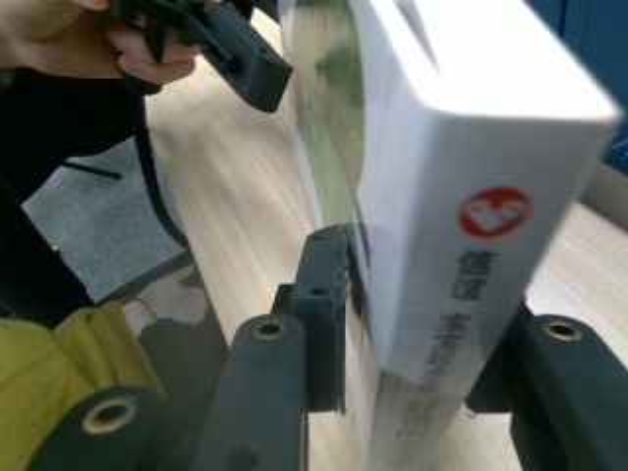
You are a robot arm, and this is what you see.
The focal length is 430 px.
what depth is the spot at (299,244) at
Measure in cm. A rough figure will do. 22 centimeters
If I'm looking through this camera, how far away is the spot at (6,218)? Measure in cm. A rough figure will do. 42 centimeters
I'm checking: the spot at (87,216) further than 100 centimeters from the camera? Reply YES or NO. YES
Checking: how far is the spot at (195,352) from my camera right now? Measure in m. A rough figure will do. 0.28 meters
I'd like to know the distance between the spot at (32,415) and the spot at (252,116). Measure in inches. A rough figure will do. 8 inches
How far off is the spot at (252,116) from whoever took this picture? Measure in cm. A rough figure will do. 31 centimeters
